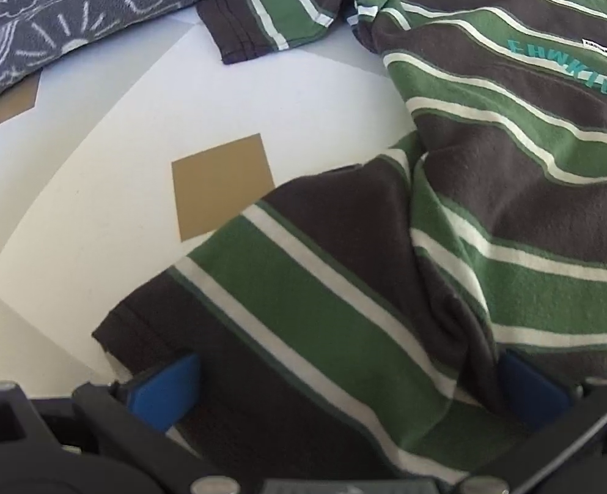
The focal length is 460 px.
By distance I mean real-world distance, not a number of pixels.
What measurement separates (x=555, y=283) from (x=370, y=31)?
0.502 ft

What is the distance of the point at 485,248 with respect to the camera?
16.0 cm

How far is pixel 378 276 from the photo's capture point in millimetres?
153

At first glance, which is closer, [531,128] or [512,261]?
[512,261]

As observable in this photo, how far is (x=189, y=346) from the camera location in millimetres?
155

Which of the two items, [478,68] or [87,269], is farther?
[478,68]

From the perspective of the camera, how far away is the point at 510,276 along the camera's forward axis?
6.26 inches

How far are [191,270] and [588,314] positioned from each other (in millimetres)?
153

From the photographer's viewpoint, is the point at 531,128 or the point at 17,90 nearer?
the point at 531,128

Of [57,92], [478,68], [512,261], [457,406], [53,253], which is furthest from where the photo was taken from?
[57,92]

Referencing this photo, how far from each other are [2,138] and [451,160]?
0.24 metres

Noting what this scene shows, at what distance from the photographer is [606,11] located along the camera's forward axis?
0.25 metres

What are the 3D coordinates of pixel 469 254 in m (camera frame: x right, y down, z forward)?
(0.056, 0.003, 0.148)

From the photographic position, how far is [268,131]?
0.21m

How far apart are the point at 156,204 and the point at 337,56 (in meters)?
0.12

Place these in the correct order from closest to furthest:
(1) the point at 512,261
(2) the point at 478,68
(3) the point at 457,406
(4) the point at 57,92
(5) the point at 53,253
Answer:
(3) the point at 457,406 → (1) the point at 512,261 → (5) the point at 53,253 → (2) the point at 478,68 → (4) the point at 57,92

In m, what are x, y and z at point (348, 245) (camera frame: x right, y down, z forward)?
(0.015, 0.000, 0.158)

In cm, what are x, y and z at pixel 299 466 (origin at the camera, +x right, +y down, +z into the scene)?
(-0.2, 7.2, 13.7)

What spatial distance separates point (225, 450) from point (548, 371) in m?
0.10

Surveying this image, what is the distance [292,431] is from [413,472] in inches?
1.65

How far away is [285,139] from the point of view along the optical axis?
0.668 feet

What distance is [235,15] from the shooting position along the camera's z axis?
9.66 inches

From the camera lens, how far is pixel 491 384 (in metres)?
0.13
